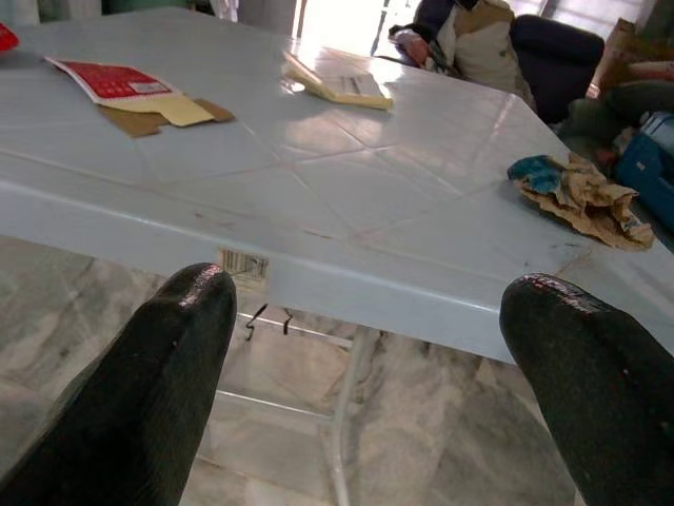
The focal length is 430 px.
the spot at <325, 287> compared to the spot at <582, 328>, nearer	the spot at <582, 328>
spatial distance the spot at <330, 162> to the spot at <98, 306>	98.8 cm
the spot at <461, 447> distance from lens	102.4 cm
